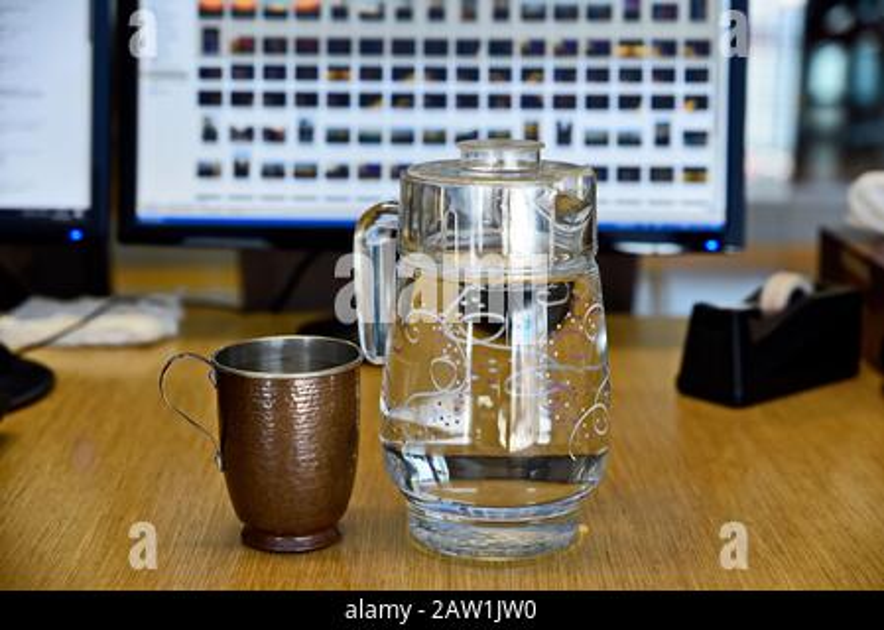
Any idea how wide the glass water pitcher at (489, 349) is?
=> 0.13 metres
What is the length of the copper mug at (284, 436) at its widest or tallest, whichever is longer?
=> 0.12 metres
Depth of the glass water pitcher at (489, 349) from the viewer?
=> 1.20 metres
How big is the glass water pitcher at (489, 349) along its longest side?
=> 0.23 metres
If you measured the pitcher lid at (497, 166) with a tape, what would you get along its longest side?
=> 0.10 metres
